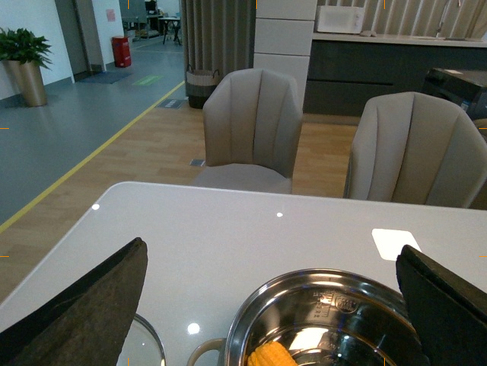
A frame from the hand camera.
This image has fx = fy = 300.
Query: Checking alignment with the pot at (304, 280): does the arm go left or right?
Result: right
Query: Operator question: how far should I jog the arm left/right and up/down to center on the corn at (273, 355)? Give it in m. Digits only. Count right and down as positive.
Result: [0.025, 0.258]
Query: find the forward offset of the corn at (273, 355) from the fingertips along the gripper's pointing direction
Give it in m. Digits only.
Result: 0.118
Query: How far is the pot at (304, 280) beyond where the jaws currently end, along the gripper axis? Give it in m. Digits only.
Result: 0.184
